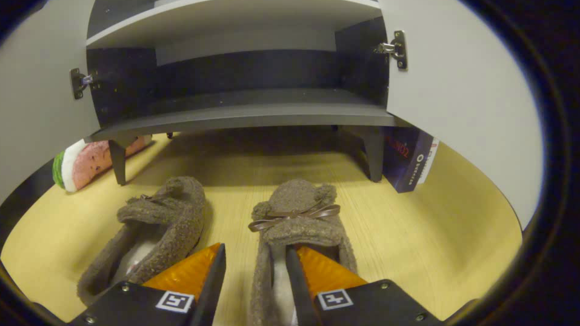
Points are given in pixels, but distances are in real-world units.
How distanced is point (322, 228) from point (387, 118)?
0.601 feet

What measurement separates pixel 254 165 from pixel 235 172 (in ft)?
0.13

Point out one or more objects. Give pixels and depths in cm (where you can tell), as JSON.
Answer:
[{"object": "watermelon-slice toy", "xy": [86, 160]}, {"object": "open shoe cabinet", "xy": [241, 109], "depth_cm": 24.5}, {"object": "dark blue box", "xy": [411, 157], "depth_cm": 24.2}]

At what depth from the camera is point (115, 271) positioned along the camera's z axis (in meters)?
0.10

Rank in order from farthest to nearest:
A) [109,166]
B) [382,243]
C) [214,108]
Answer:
[109,166]
[214,108]
[382,243]

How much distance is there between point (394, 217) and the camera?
0.23 meters

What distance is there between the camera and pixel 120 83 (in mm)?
247

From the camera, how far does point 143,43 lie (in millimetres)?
257

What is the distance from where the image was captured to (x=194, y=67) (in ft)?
1.28

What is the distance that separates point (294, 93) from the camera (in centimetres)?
36.9

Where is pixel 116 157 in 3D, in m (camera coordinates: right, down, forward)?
(-0.310, -0.012, 0.247)

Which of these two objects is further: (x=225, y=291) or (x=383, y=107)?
(x=383, y=107)

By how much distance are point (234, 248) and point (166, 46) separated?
0.55 m

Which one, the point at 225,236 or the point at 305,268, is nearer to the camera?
the point at 305,268

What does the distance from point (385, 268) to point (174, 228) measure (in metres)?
0.23

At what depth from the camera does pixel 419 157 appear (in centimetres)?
24.0

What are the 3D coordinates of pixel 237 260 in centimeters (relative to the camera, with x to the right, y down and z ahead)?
(-5.2, 12.0, 17.9)

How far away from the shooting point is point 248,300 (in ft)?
0.45
